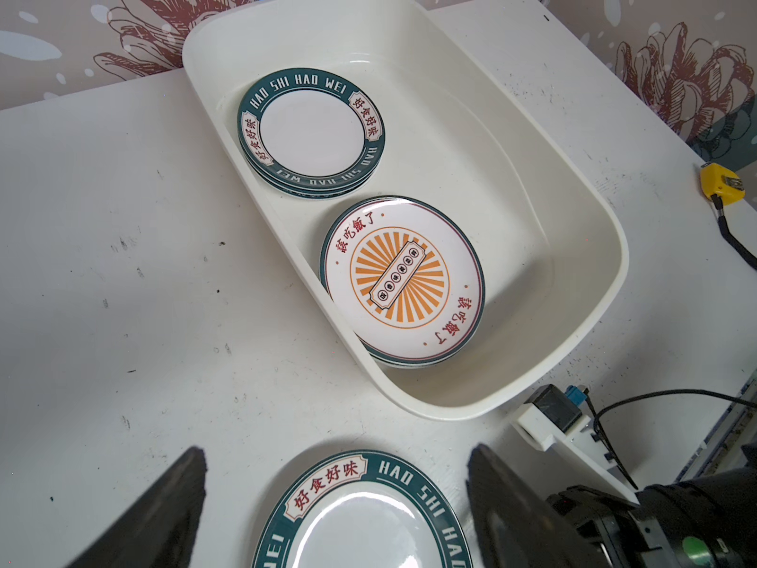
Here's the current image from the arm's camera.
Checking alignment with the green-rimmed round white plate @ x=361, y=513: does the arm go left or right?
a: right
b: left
a
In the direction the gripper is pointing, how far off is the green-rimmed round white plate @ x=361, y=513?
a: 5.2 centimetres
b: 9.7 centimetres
b
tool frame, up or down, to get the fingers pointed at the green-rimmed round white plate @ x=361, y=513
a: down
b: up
a
